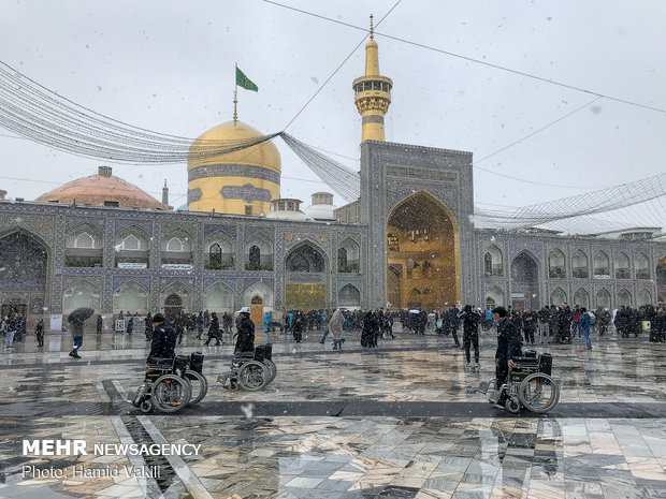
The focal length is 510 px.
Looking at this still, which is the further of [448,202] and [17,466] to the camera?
[448,202]

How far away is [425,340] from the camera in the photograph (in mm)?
17141

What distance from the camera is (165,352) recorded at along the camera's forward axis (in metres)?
5.88

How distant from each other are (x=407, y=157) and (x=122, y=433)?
26.7 metres

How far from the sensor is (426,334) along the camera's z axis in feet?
69.8

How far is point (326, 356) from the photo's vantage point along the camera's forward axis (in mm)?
11859

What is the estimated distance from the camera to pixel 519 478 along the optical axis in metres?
3.45

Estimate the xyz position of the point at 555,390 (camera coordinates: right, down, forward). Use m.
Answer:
(2.42, 1.53, 5.55)

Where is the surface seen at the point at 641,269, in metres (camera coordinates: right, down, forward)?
(21.96, 1.45, 36.44)

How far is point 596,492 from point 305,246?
987 inches

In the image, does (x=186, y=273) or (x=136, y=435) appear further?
(x=186, y=273)

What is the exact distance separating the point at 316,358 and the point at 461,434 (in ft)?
22.7

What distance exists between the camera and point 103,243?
23438mm

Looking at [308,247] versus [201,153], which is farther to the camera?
[308,247]

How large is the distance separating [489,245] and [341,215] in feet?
30.8

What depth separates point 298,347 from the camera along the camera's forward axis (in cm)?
1451

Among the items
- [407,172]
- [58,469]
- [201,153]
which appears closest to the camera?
[58,469]

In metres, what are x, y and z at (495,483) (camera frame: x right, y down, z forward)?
(1.06, 1.53, 3.35)

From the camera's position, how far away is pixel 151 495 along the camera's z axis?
3.14m

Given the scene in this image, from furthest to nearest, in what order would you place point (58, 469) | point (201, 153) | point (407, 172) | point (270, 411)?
point (407, 172), point (201, 153), point (270, 411), point (58, 469)

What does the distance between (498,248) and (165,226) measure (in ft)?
65.3

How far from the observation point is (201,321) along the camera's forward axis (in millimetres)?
18750

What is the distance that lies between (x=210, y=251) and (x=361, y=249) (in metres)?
8.19
